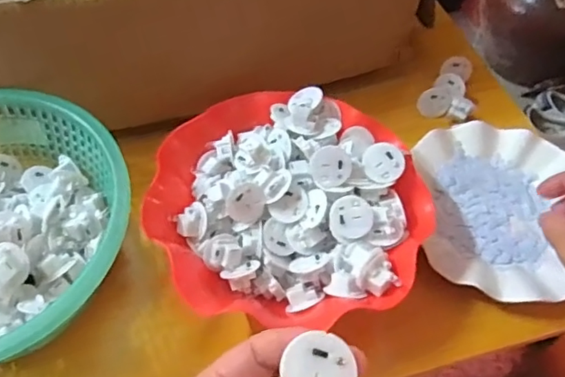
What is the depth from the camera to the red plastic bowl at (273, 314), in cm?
44.9
